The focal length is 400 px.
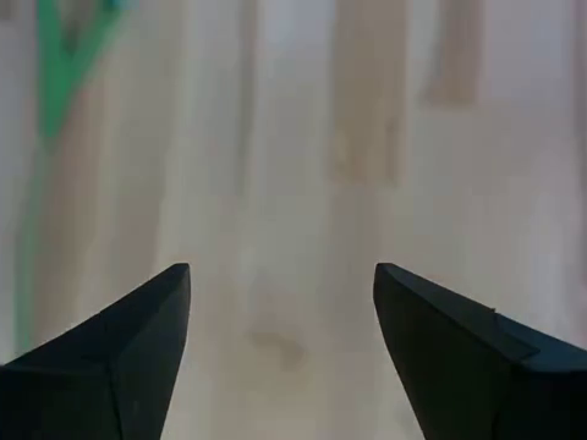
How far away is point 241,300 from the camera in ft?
0.72

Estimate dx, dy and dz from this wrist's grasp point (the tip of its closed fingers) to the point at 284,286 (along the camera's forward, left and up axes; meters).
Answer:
(0.112, 0.005, -0.019)

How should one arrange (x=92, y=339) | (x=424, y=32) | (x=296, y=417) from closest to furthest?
(x=92, y=339), (x=296, y=417), (x=424, y=32)

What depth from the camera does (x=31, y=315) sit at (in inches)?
8.57

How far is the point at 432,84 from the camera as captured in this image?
235 mm

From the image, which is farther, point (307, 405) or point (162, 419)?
point (307, 405)

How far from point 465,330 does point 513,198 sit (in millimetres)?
182

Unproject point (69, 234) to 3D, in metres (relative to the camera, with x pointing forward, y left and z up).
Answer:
(0.223, 0.133, -0.008)

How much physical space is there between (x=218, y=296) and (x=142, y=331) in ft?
0.52

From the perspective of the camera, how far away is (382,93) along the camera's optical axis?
23.4 centimetres

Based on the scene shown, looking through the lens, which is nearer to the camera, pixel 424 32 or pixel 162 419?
pixel 162 419

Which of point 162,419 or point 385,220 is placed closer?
point 162,419

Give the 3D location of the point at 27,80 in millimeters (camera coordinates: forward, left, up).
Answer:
(232, 166, 88)

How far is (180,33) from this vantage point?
238mm

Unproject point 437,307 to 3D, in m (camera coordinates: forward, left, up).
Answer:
(0.082, -0.028, -0.017)

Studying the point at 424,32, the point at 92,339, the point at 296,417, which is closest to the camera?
the point at 92,339

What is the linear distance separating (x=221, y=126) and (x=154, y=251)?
0.08 m

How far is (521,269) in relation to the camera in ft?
0.74

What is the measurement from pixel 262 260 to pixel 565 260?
162mm

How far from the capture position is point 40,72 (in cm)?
23.2

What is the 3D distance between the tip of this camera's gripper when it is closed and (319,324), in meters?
0.12

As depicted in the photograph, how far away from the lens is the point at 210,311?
22.0 cm

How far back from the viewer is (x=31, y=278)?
8.66 inches

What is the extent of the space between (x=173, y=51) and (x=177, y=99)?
31 mm

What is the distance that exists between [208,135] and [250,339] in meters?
0.12

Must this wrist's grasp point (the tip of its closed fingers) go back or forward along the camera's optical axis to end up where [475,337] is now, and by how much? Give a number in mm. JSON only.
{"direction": "back", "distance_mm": 39}

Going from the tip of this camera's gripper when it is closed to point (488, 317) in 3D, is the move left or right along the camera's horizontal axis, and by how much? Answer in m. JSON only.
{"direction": "right", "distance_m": 0.036}
